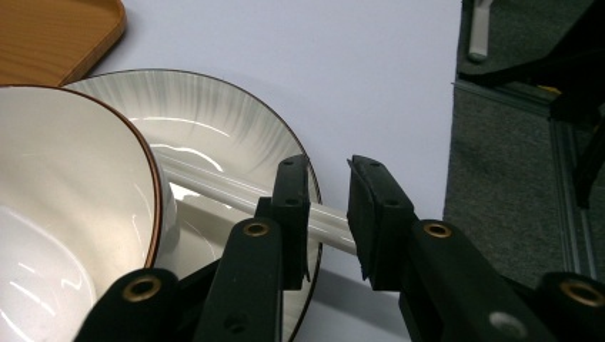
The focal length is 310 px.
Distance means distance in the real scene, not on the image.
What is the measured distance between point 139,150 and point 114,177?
0.040m

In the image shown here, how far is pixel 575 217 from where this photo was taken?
3.032 feet

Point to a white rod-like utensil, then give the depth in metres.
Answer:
[229, 188], 0.141 metres

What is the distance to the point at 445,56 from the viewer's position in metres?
0.245

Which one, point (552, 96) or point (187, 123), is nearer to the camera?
point (187, 123)

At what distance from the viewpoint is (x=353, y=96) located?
0.218 m

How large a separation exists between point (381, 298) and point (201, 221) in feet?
0.321

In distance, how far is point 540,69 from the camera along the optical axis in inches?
40.81

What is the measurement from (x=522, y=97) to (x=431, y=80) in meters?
1.186

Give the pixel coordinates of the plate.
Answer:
[214, 121]

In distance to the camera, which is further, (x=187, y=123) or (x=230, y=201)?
(x=187, y=123)

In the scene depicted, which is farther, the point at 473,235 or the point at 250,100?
the point at 473,235

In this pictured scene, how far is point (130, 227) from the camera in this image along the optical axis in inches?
5.45

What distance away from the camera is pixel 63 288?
0.117 m

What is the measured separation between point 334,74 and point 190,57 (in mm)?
106

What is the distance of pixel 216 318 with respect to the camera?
0.162ft

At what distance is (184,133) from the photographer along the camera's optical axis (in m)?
0.178

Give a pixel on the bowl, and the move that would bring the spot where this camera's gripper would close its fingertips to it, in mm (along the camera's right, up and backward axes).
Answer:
(64, 207), offset (-116, -8, -27)

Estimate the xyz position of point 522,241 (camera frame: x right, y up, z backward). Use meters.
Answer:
(0.633, -0.199, -0.877)

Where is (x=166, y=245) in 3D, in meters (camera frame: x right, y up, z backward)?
(-0.040, -0.022, -0.092)
